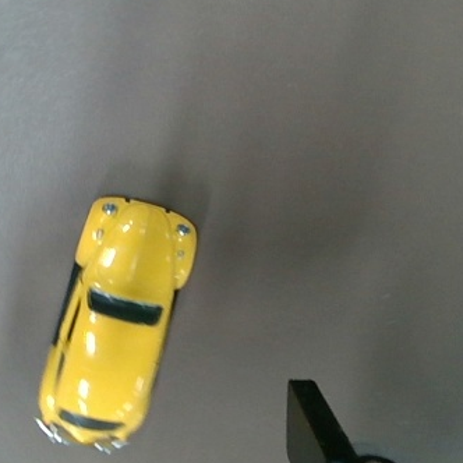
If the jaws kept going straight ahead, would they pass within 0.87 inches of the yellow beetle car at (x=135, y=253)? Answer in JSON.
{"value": false}

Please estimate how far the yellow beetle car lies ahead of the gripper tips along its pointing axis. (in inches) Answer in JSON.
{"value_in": 1.9}

